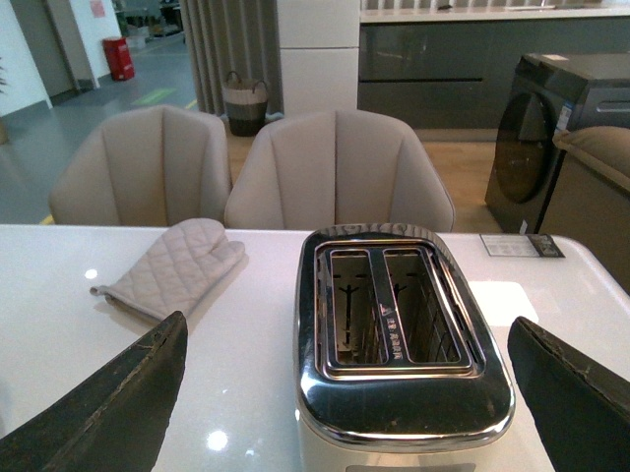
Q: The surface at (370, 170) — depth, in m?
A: Approximately 0.913 metres.
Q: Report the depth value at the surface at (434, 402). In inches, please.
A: Roughly 9.9 inches from the viewpoint.
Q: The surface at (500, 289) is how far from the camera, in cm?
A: Looks like 64.1 centimetres.
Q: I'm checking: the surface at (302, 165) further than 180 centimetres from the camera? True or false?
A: False.
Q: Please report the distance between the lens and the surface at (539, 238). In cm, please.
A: I'd say 75.6 centimetres.
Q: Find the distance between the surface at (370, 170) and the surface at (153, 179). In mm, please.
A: roughly 560 millimetres
